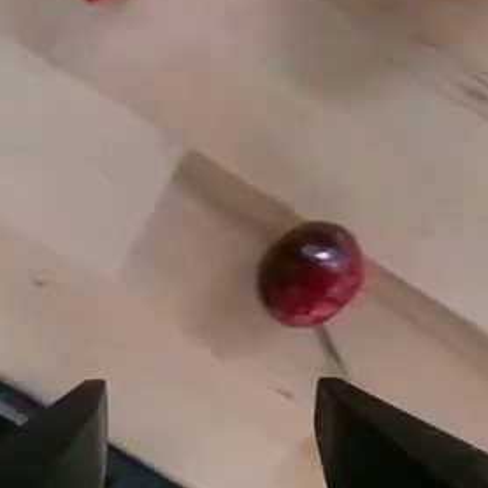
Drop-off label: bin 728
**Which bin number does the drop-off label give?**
The label gives bin 728.

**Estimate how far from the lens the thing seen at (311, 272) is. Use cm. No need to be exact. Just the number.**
12

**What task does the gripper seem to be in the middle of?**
It seems to be reaching to pick up a cherry.

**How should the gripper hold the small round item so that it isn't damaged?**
It should close slowly and squeeze only lightly, since the fruit is soft and bruises easily.

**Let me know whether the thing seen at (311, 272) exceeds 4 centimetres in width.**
no

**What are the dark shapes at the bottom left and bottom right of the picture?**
They appear to be the black fingers of the gripper.

